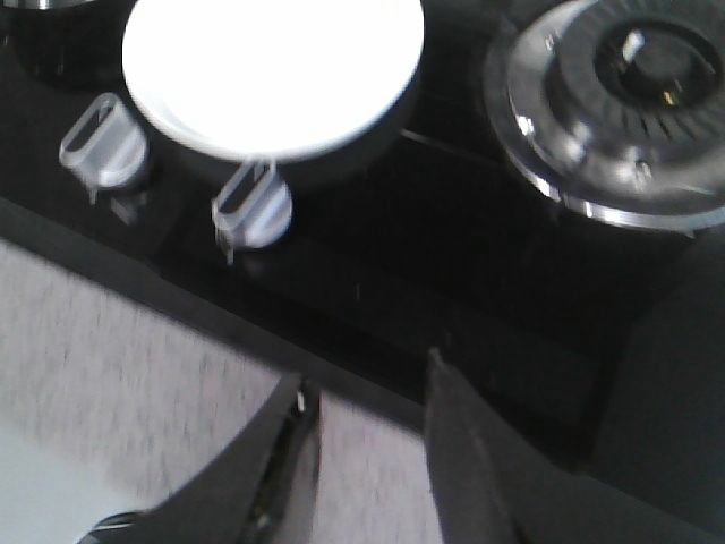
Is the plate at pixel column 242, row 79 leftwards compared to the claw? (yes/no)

yes

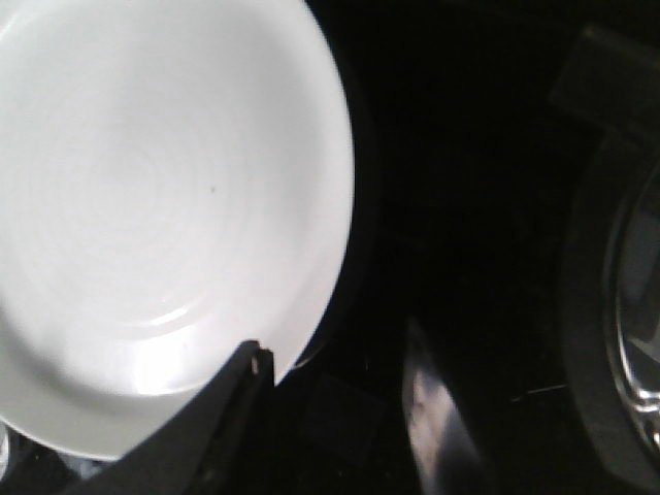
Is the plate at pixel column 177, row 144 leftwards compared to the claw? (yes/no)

yes

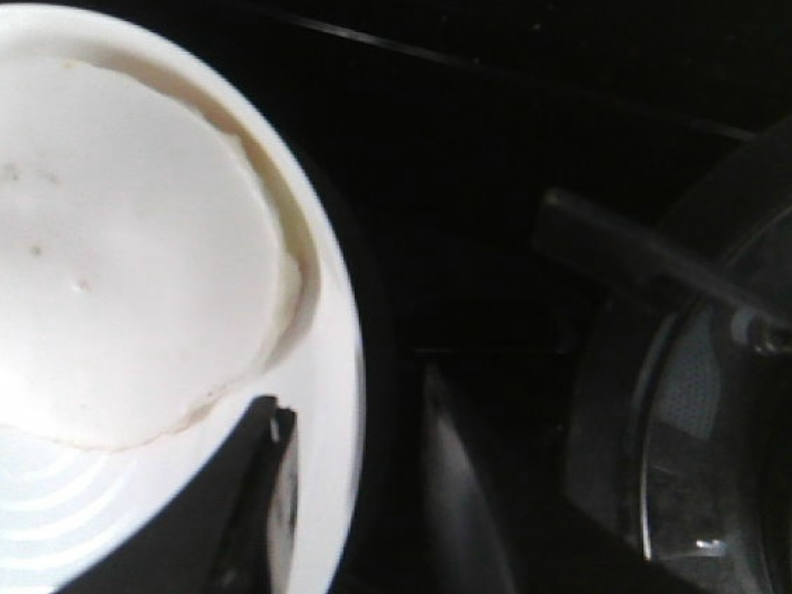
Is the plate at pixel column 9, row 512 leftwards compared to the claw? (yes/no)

yes

